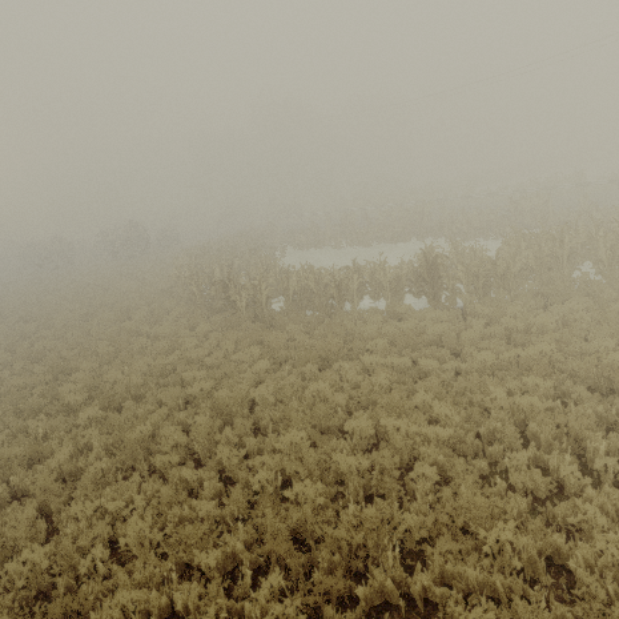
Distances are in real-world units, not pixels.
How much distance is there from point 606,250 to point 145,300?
18475 mm

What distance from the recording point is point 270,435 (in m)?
8.83

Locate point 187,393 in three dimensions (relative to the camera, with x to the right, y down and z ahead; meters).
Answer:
(-2.99, 1.97, 10.31)

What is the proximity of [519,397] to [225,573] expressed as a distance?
6220 millimetres

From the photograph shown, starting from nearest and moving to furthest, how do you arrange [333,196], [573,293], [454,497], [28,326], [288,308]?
[454,497] < [573,293] < [288,308] < [28,326] < [333,196]

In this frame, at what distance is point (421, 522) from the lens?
593 cm

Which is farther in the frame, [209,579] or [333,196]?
[333,196]

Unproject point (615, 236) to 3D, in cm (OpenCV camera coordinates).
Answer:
(977, -246, 1453)

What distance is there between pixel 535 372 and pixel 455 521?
432 cm

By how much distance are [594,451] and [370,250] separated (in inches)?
907

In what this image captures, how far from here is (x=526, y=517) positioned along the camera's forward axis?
248 inches

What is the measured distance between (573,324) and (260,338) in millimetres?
8389

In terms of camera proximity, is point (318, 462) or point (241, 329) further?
point (241, 329)

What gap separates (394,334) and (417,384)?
2401 mm

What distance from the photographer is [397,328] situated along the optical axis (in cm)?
1279

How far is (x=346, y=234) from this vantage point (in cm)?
2998

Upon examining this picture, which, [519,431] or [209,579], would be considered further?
[519,431]

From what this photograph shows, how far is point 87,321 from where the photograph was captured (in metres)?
19.6

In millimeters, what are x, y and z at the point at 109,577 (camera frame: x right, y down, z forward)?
(-2844, 3730, 6213)

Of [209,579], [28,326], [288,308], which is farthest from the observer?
[28,326]

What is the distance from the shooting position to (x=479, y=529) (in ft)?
18.4
